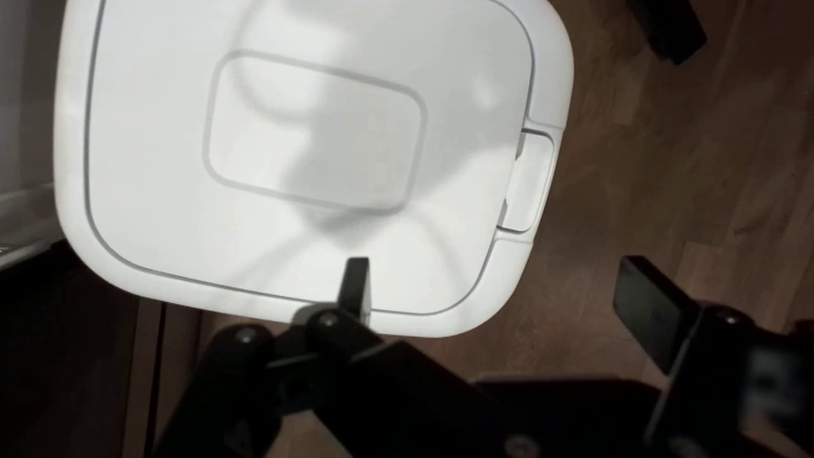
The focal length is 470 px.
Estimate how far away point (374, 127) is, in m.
0.36
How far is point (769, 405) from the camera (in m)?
0.11
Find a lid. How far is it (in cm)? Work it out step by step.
Position in the image: (311, 254)
Opposite edges: (54, 168), (554, 168)
Apparent size = 554 − 54 = 500 px
Real size ≈ 39.0 cm
Depth = focal length × real size / apparent size = 470 × 39.0 / 500 = 36.7 cm
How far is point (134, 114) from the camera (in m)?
0.34
